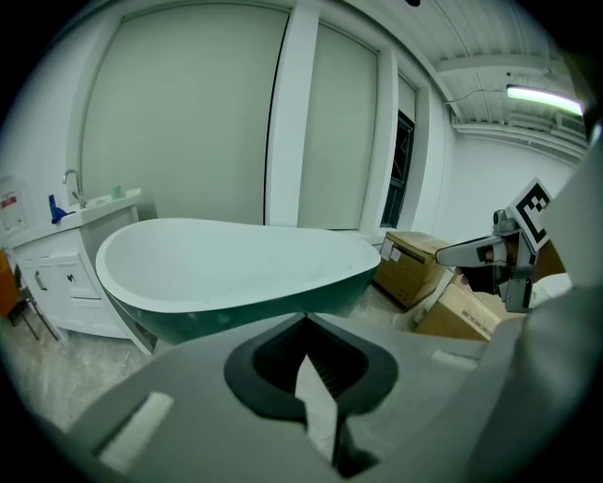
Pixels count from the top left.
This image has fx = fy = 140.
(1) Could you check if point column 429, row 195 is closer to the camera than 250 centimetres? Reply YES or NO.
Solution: YES
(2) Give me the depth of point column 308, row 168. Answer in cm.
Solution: around 102.3 centimetres
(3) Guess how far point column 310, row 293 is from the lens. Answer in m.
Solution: around 0.391 metres
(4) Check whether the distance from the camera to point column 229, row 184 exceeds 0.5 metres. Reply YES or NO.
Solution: YES
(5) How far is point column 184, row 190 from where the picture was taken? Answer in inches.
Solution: around 28.7 inches
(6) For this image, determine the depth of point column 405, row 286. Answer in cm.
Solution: around 94.7 centimetres
